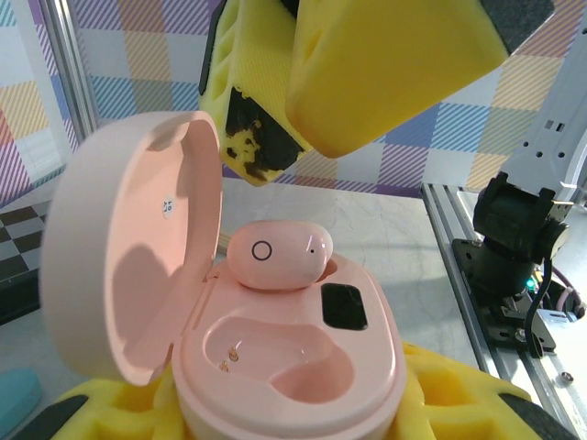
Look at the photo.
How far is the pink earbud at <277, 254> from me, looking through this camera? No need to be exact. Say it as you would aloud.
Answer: Seventy-seven millimetres.
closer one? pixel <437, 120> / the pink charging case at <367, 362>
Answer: The pink charging case at <367, 362>.
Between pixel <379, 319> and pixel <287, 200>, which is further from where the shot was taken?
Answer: Pixel <287, 200>.
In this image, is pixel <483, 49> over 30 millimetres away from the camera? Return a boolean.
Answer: True
